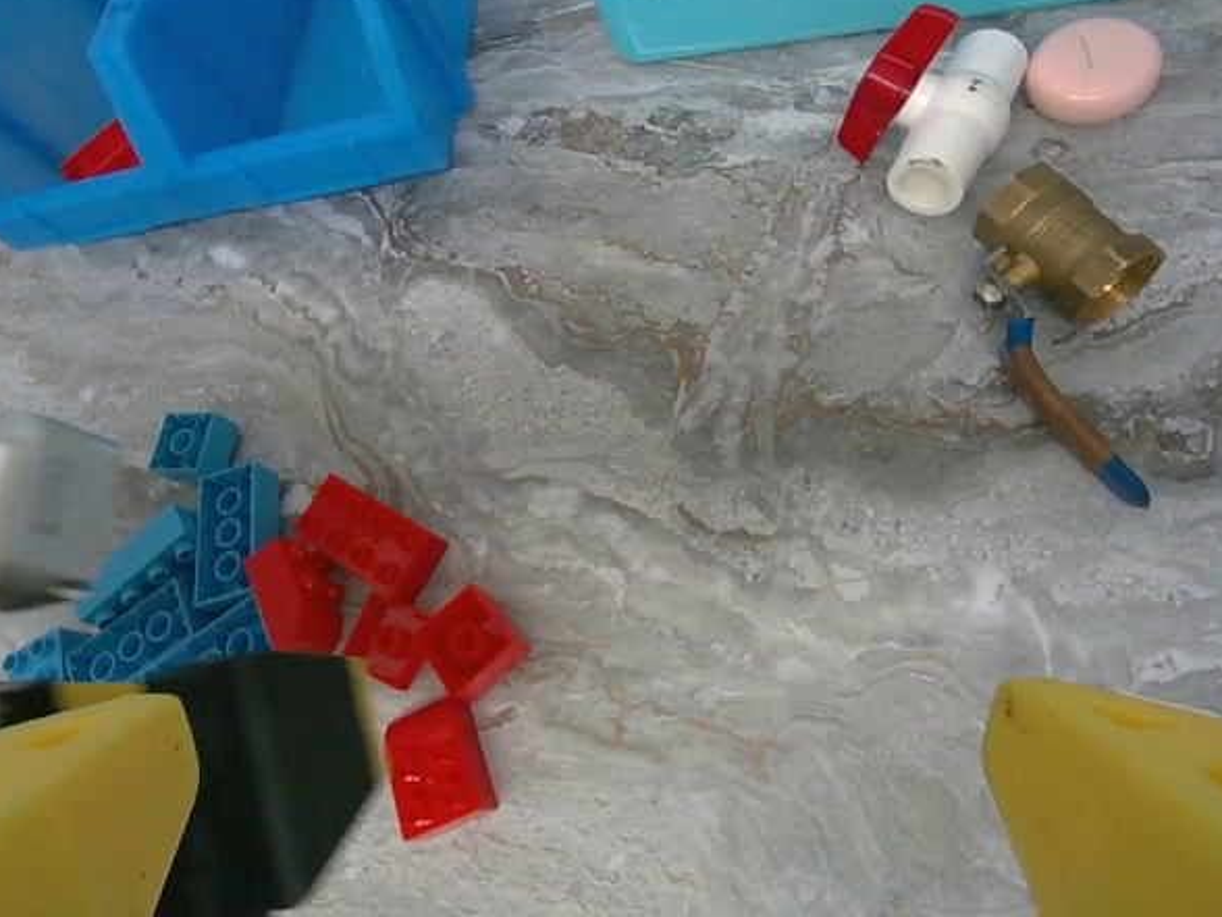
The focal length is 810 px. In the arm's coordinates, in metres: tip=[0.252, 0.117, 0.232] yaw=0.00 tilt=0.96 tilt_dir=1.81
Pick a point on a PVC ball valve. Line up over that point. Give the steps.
PVC ball valve: pixel (954, 115)
Going straight down, the gripper lands at: (795, 795)
Gap right in the picture: about 0.100 m
Gap up in the picture: about 0.241 m
Picture right, in the arm's axes = (cos(yaw), sin(yaw)) = (cos(0.00), sin(0.00)) = (1.000, 0.000)
Picture up, in the arm's axes = (-sin(yaw), cos(yaw)) = (0.000, 1.000)
Move = gap right * picture right + gap up * picture up = 0.100 * (1.000, 0.000) + 0.241 * (0.000, 1.000) = (0.100, 0.241) m
Target = tip + move = (0.252, 0.117) + (0.100, 0.241) = (0.352, 0.358) m
Length of the move = sqrt(0.100^2 + 0.241^2) = 0.261 m
Lined up before moving (within 0.02 m)? 0.261 >= 0.02, so no
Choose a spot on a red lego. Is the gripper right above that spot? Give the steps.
Red lego: pixel (441, 782)
Going straight down, the gripper lands at: (795, 795)
Gap right in the picture: about -0.125 m
Gap up in the picture: about 0.007 m
Picture right, in the arm's axes = (cos(yaw), sin(yaw)) = (cos(0.00), sin(0.00)) = (1.000, 0.000)
Picture up, in the arm's axes = (-sin(yaw), cos(yaw)) = (0.000, 1.000)
Move = gap right * picture right + gap up * picture up = -0.125 * (1.000, 0.000) + 0.007 * (0.000, 1.000) = (-0.125, 0.007) m
Target = tip + move = (0.252, 0.117) + (-0.125, 0.007) = (0.127, 0.124) m
Length of the move = sqrt((-0.125)^2 + 0.007^2) = 0.125 m
Lined up (within 0.02 m)? 0.125 >= 0.02, so no
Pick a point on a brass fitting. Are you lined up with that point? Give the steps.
Brass fitting: pixel (1065, 250)
Going straight down, the gripper lands at: (795, 795)
Gap right in the picture: about 0.122 m
Gap up in the picture: about 0.173 m
Picture right, in the arm's axes = (cos(yaw), sin(yaw)) = (cos(0.00), sin(0.00)) = (1.000, 0.000)
Picture up, in the arm's axes = (-sin(yaw), cos(yaw)) = (0.000, 1.000)
Move = gap right * picture right + gap up * picture up = 0.122 * (1.000, 0.000) + 0.173 * (0.000, 1.000) = (0.122, 0.173) m
Target = tip + move = (0.252, 0.117) + (0.122, 0.173) = (0.374, 0.290) m
Length of the move = sqrt(0.122^2 + 0.173^2) = 0.212 m
Lined up (within 0.02 m)? 0.212 >= 0.02, so no
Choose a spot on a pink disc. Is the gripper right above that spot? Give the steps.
Pink disc: pixel (1092, 69)
Going straight down, the gripper lands at: (795, 795)
Gap right in the picture: about 0.158 m
Gap up in the picture: about 0.265 m
Picture right, in the arm's axes = (cos(yaw), sin(yaw)) = (cos(0.00), sin(0.00)) = (1.000, 0.000)
Picture up, in the arm's axes = (-sin(yaw), cos(yaw)) = (0.000, 1.000)
Move = gap right * picture right + gap up * picture up = 0.158 * (1.000, 0.000) + 0.265 * (0.000, 1.000) = (0.158, 0.265) m
Target = tip + move = (0.252, 0.117) + (0.158, 0.265) = (0.410, 0.382) m
Length of the move = sqrt(0.158^2 + 0.265^2) = 0.309 m
Lined up (within 0.02 m)? 0.309 >= 0.02, so no
